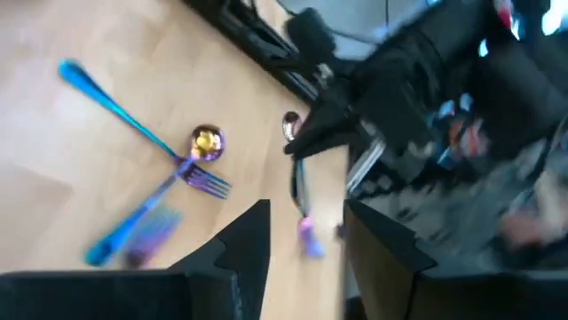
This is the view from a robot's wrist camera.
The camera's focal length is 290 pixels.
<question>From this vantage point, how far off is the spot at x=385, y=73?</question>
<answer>Roughly 22.7 centimetres from the viewpoint.</answer>
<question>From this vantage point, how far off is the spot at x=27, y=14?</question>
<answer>Roughly 25.2 centimetres from the viewpoint.</answer>
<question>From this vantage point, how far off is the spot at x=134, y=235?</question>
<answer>Roughly 26.2 centimetres from the viewpoint.</answer>
